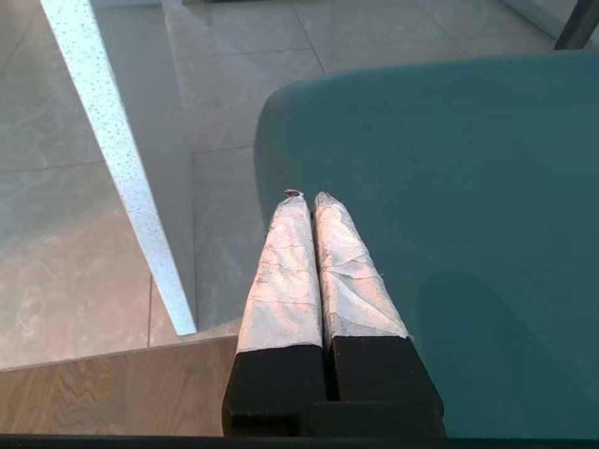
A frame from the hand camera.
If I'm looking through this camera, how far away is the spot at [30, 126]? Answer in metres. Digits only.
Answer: 1.31
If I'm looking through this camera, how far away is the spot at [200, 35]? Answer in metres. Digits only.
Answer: 1.77
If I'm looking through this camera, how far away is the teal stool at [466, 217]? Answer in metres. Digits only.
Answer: 0.23
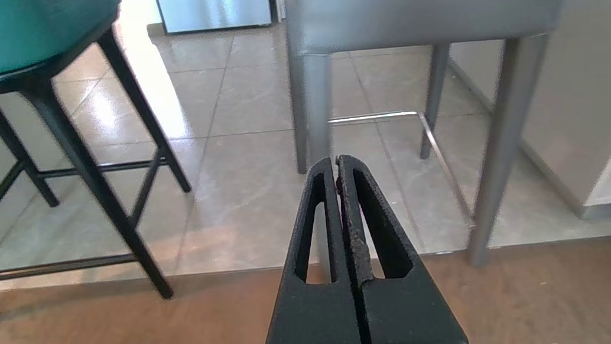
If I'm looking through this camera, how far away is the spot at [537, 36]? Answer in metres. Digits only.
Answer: 0.56
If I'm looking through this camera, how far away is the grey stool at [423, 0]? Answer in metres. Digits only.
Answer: 0.52
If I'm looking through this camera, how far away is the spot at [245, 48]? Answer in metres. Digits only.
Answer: 2.07
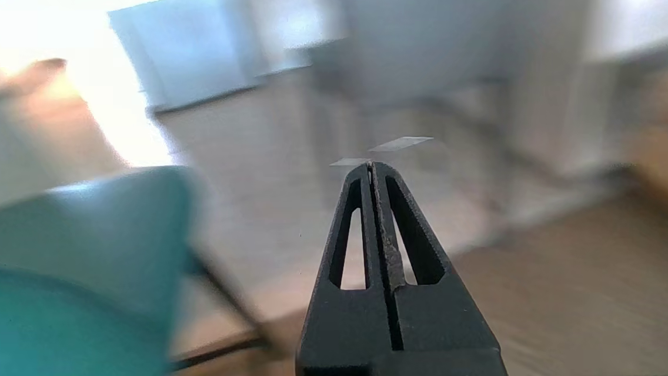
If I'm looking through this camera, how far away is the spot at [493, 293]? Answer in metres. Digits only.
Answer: 0.99
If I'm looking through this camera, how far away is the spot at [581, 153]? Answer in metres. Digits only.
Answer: 1.20
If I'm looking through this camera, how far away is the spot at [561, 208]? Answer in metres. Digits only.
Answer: 1.15
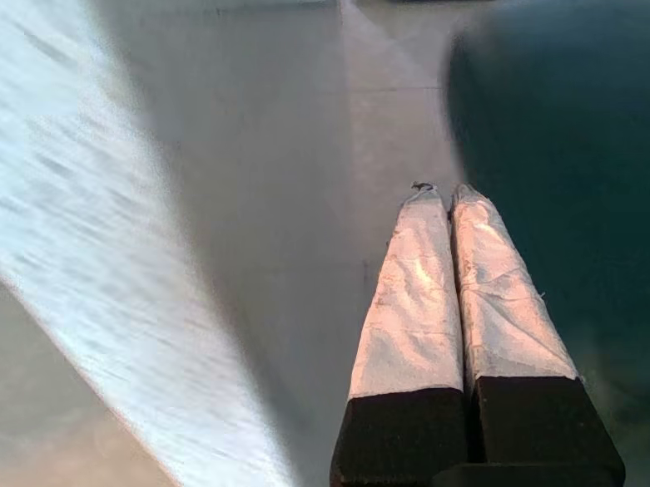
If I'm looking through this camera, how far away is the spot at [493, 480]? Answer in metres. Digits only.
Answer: 0.06
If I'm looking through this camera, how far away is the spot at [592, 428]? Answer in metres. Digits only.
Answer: 0.07
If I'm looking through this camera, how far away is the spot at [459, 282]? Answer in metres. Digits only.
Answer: 0.11
